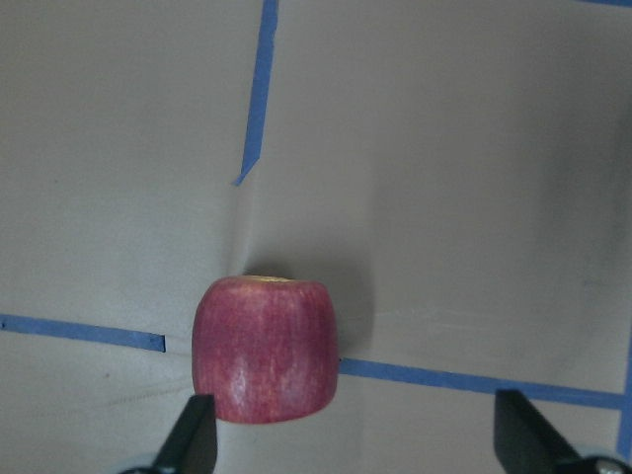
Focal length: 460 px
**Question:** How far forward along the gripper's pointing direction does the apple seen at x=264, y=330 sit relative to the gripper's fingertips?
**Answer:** 57 mm

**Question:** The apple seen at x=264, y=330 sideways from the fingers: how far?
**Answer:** 37 mm left

